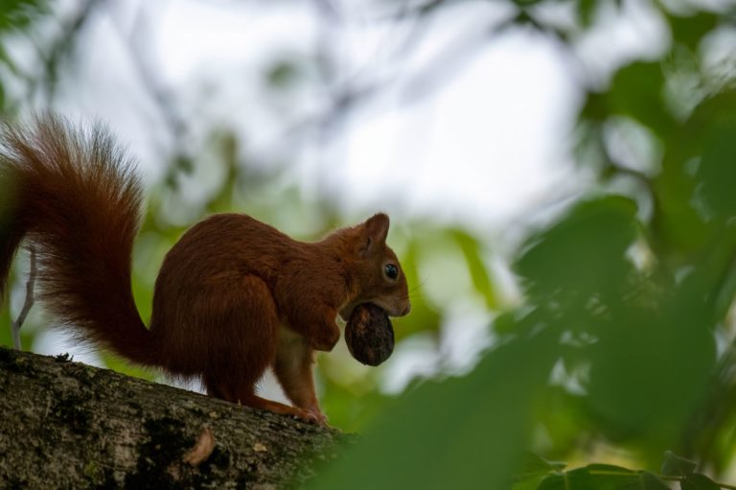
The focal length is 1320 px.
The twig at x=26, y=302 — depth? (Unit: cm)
72.0 cm

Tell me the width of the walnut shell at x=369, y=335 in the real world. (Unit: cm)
3.2 cm

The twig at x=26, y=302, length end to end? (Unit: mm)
54 mm

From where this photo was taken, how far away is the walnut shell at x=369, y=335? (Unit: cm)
85.9 cm

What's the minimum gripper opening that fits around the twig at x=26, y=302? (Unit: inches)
0.2 in

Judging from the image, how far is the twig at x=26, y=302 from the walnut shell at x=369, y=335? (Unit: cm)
23.5 cm

